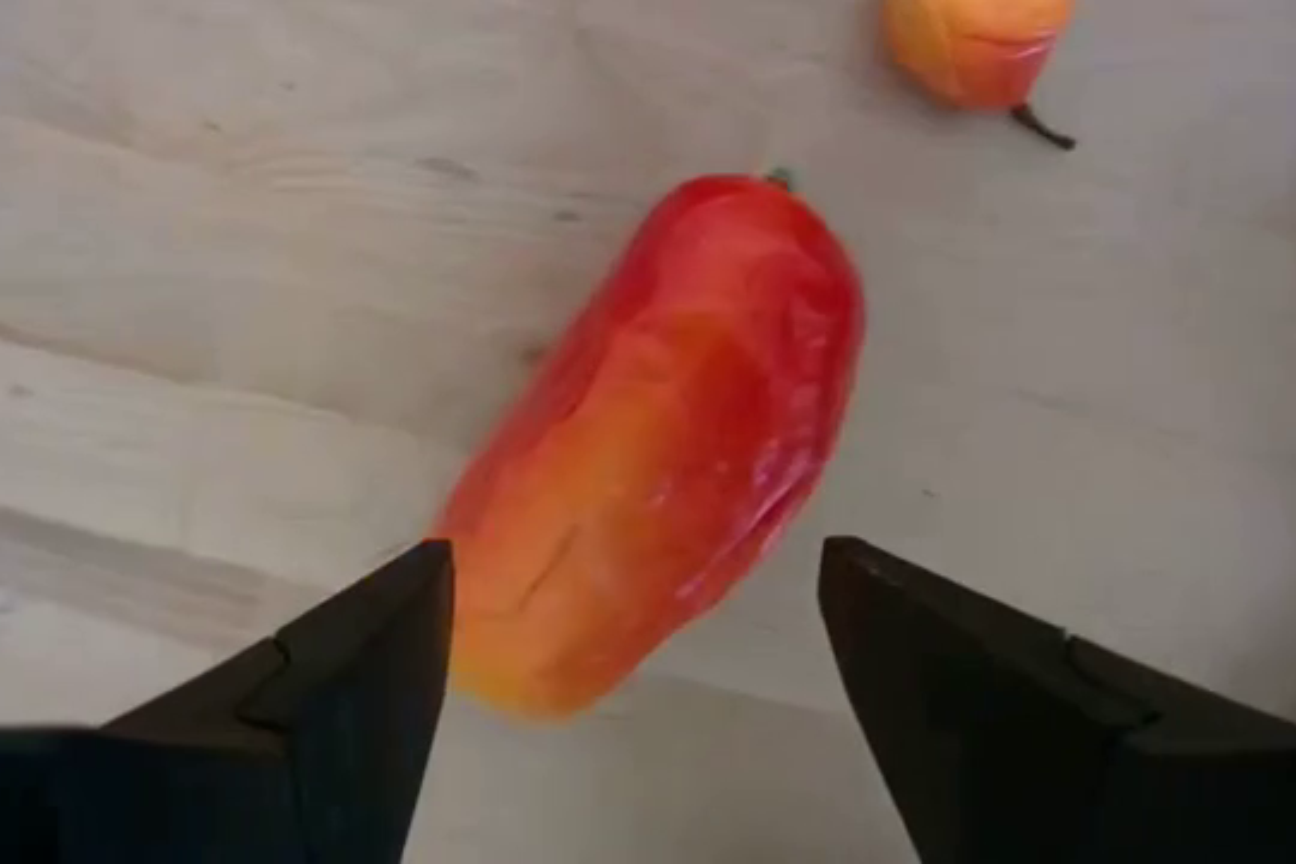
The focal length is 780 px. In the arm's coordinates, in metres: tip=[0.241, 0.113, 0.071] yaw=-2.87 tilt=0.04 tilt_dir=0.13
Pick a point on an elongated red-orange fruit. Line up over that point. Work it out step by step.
Elongated red-orange fruit: at (658, 442)
Spot straight below the gripper: (625, 477)
Error right in the image ≈ 0.006 m
Error up in the image ≈ 0.007 m
Image right, in the arm's axes = (cos(yaw), sin(yaw)) = (cos(-2.87), sin(-2.87)) = (-0.963, -0.268)
Image up, in the arm's axes = (-sin(yaw), cos(yaw)) = (0.268, -0.963)
Move = error right × image right + error up × image up = 0.006 × (-0.963, -0.268) + 0.007 × (0.268, -0.963) = (-0.004, -0.008) m
Goal = tip + move = (0.241, 0.113) + (-0.004, -0.008) = (0.237, 0.105) m
Distance to move = √((-0.004)² + (-0.008)²) = 0.009 m
Lined up to begin with (within 0.02 m)? 0.009 < 0.02, so yes
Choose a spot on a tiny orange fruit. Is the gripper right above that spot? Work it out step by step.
Tiny orange fruit: at (975, 49)
Spot straight below the gripper: (625, 477)
Error right in the image ≈ 0.066 m
Error up in the image ≈ 0.074 m
Image right, in the arm's axes = (cos(yaw), sin(yaw)) = (cos(-2.87), sin(-2.87)) = (-0.963, -0.268)
Image up, in the arm's axes = (-sin(yaw), cos(yaw)) = (0.268, -0.963)
Move = error right × image right + error up × image up = 0.066 × (-0.963, -0.268) + 0.074 × (0.268, -0.963) = (-0.044, -0.089) m
Goal = tip + move = (0.241, 0.113) + (-0.044, -0.089) = (0.197, 0.024) m
Distance to move = √((-0.044)² + (-0.089)²) = 0.099 m
Lined up (within 0.02 m)? 0.099 ≥ 0.02, so no
